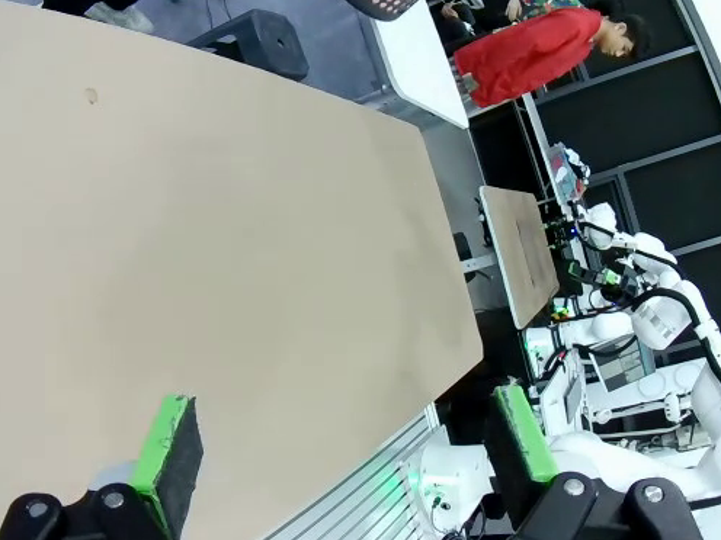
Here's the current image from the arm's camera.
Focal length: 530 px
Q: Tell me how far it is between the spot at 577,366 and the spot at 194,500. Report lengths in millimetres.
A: roughly 2610 millimetres
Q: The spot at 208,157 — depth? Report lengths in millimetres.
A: roughly 609 millimetres
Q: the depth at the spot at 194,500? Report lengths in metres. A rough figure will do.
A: roughly 0.47 metres
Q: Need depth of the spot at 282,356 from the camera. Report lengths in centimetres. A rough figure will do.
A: roughly 64 centimetres
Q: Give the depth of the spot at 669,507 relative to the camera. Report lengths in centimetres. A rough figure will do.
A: roughly 9 centimetres
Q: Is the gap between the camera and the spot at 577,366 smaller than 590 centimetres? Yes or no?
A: yes
